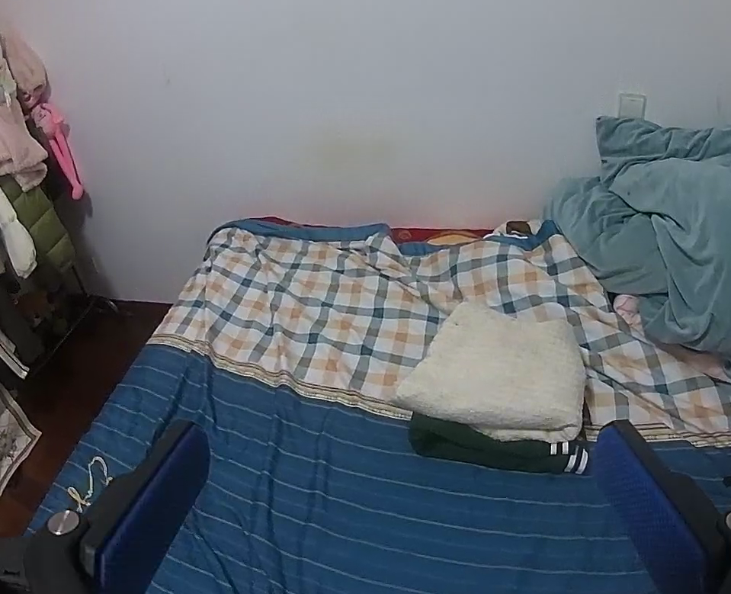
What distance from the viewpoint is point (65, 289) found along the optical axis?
2317 mm

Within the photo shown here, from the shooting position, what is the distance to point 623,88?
120.1cm

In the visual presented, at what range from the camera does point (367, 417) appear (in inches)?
42.34

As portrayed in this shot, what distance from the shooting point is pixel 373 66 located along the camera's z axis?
4.431ft

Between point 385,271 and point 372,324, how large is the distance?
0.23 metres

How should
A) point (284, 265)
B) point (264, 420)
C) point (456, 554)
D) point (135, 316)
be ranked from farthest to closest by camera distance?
point (135, 316) → point (284, 265) → point (264, 420) → point (456, 554)

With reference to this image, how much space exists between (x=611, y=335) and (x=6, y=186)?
2074 millimetres

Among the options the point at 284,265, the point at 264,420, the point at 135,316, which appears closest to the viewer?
the point at 264,420

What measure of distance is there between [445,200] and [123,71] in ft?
4.34

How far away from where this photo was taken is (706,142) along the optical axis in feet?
3.58

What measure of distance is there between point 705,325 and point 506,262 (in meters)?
0.63

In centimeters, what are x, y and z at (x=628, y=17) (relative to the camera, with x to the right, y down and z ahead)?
(76.4, -83.7, 105.6)

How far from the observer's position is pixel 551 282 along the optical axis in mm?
1245

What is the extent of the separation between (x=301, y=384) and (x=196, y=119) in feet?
3.49

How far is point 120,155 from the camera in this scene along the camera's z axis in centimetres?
172.2

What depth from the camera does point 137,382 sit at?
1.18 metres

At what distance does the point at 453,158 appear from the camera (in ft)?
4.88

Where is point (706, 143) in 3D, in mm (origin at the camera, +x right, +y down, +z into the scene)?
(1019, -465, 1089)

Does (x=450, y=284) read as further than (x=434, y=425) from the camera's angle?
Yes

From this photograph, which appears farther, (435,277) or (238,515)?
(435,277)

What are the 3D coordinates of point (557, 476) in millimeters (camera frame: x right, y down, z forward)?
(398, 382, 881)

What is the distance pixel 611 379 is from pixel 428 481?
1.664 ft

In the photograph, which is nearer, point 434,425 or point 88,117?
point 434,425
